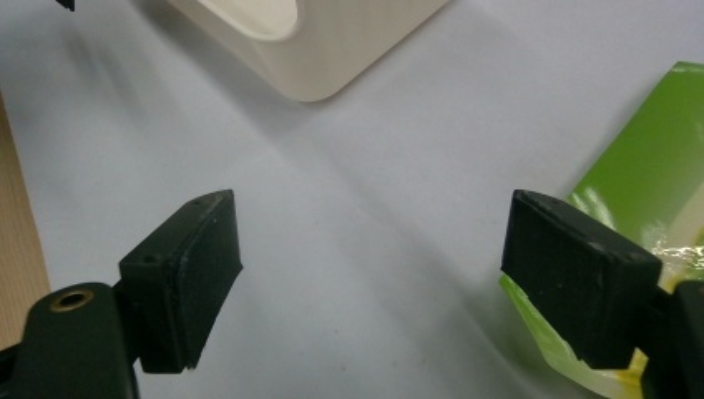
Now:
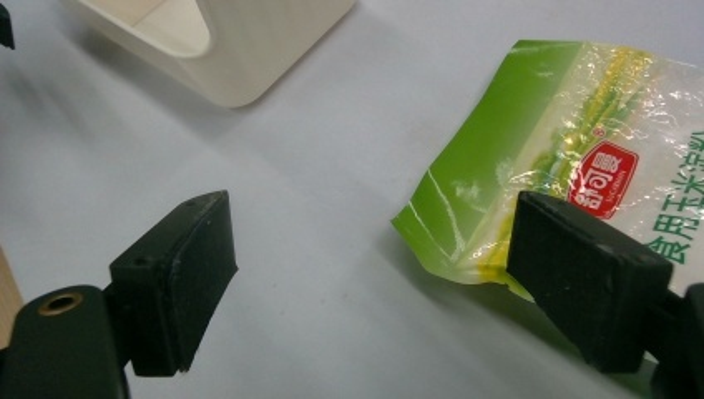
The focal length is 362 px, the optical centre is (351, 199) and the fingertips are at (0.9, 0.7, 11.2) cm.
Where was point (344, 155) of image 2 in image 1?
[432, 179]
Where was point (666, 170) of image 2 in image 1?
out of view
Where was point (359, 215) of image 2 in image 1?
[447, 260]
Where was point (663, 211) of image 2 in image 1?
out of view
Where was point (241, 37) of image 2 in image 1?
[331, 23]
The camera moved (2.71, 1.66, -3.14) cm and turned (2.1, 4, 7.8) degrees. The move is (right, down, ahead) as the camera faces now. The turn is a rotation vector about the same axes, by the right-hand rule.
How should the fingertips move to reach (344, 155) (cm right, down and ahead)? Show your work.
In image 1: (432, 179)
Lens distortion: small
Corrected for the turn = (432, 179) rotated by (-2.1, -4, -7.8) degrees = (403, 183)
Disparity in x = 403 - 344 = 59 px
Pixels from centre = 403 - 351 = 52 px
Depth = (focal length * move right - pixels from centre * move ahead) / disparity = (362 * 2.71 - 52 * (-3.14)) / 59 = (981.02 - (-163.28)) / 59 = 1144.3 / 59 = 19.4 cm
Right of the camera = (x - centre x) * depth / focal length = (344 - 351) * 19.4 / 362 = -0.4 cm
Down from the camera = (y - centre y) * depth / focal length = (155 - 199) * 19.4 / 362 = -2.4 cm
From the fingertips = (right, down, depth) - fingertips = (-0.4, -2.4, 19.4) - (0.9, 0.7, 11.2) = (-1.3, -3.1, 8.2) cm
If I closed now, would that point be between the fingertips? no
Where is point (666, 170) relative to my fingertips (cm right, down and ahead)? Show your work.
In image 1: out of view, so can't triangulate
Depth ≈ 14.2 cm
Right of the camera = (x - centre x) * depth / focal length = (666 - 351) * 14.2 / 362 = 12.4 cm
Down from the camera = (y - centre y) * depth / focal length = (170 - 199) * 14.2 / 362 = -1.1 cm
From the fingertips = (right, down, depth) - fingertips = (12.4, -1.1, 14.2) - (0.9, 0.7, 11.2) = (11.5, -1.8, 3.0) cm
If I closed now, would that point be between the fingertips? no
